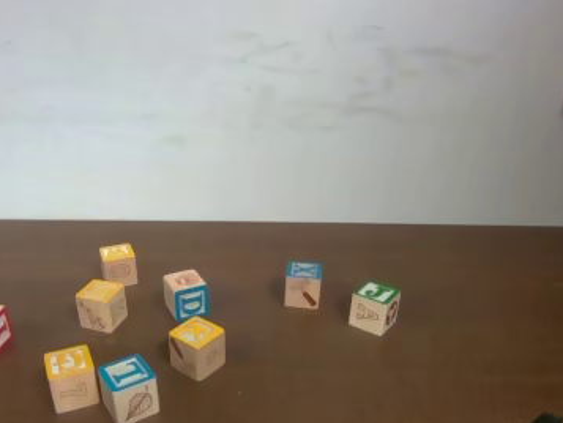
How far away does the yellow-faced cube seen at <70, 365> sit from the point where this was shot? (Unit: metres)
Approx. 0.343 metres
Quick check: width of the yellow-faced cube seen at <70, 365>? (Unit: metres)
Approx. 0.030 metres
